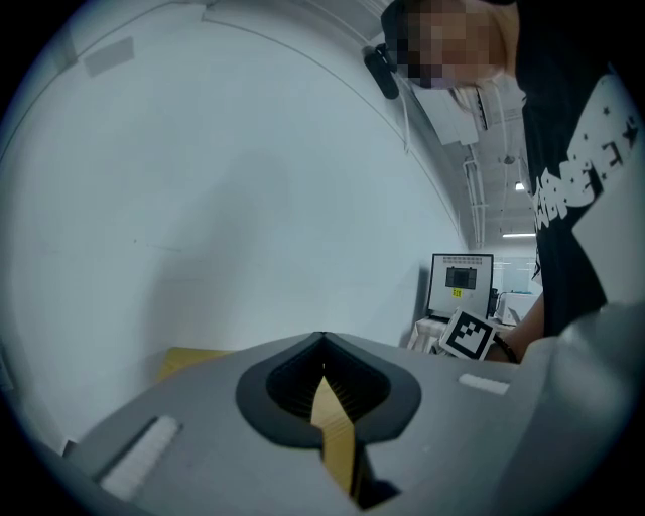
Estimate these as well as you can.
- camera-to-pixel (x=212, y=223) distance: 33.0 cm
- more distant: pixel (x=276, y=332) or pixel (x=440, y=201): pixel (x=440, y=201)
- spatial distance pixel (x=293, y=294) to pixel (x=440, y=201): 209.6 cm
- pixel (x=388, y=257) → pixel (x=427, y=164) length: 144.3 cm
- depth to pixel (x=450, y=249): 187.2 cm
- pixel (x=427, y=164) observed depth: 134.5 cm
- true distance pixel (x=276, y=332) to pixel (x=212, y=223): 35.7 cm
